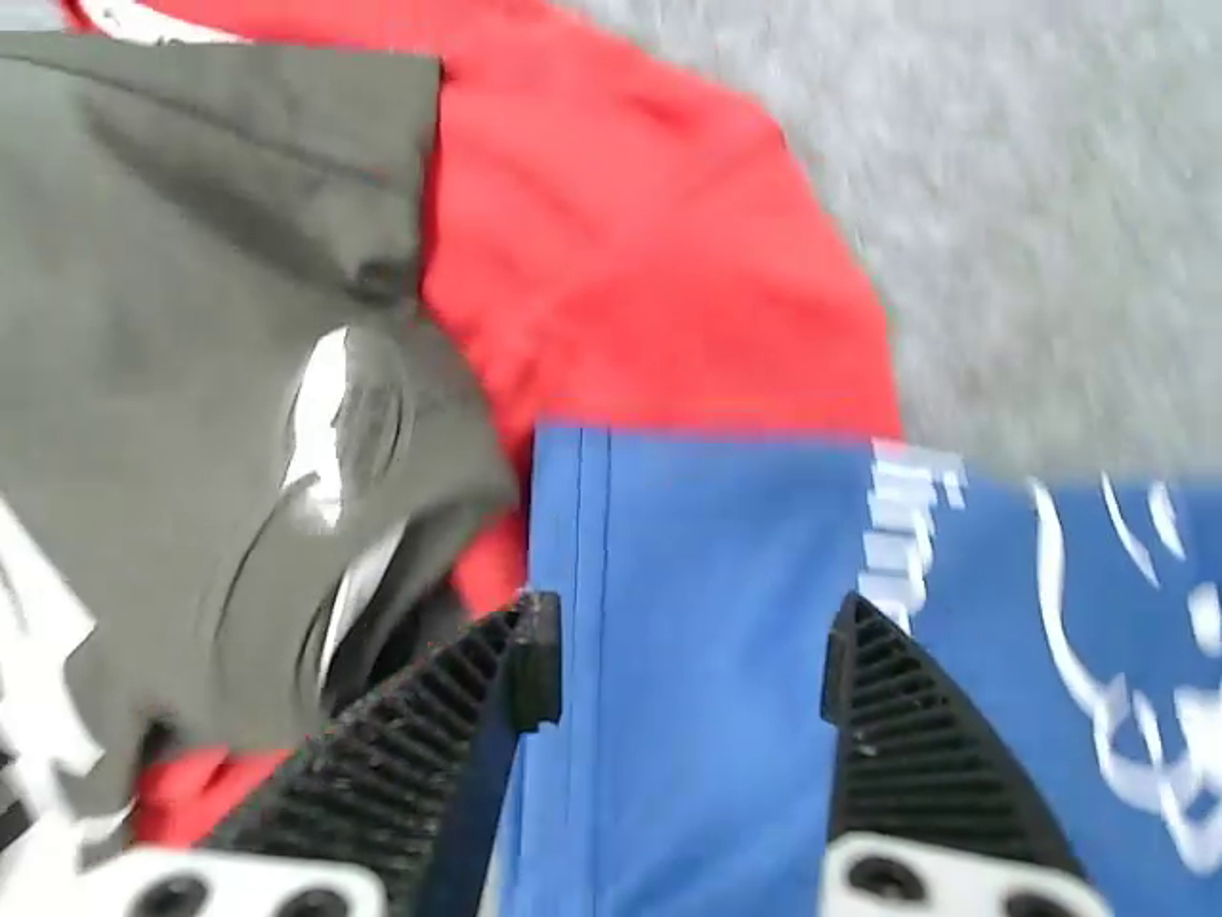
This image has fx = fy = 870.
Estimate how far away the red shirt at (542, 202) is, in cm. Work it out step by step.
Actual size ≈ 8.1 cm
Edges: (423, 297), (701, 79)
Size in pixels = √((701 - 423)² + (297 - 79)²) = 353 px
Depth = focal length · actual size / size in pixels = 870 · 8.1 / 353 = 20.0 cm
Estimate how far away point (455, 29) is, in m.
0.198
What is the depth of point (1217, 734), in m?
0.203
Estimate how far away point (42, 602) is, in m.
0.186
